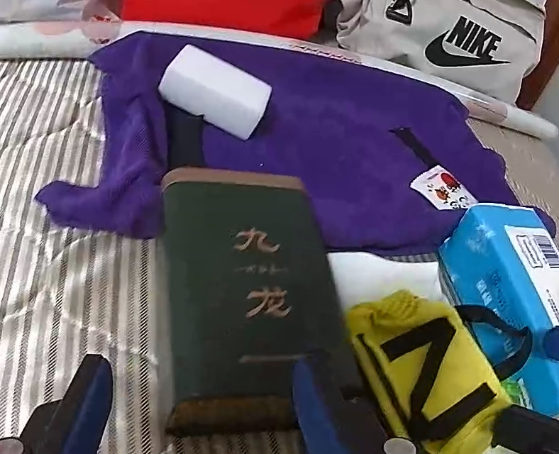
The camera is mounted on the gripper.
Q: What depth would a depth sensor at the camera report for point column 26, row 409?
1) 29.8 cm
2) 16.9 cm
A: 2) 16.9 cm
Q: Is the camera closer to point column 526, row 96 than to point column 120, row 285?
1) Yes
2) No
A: 2) No
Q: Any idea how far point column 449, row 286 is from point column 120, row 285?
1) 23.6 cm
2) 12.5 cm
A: 1) 23.6 cm
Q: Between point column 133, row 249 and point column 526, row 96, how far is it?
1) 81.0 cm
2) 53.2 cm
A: 1) 81.0 cm
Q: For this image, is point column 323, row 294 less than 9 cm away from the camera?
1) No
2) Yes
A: 1) No
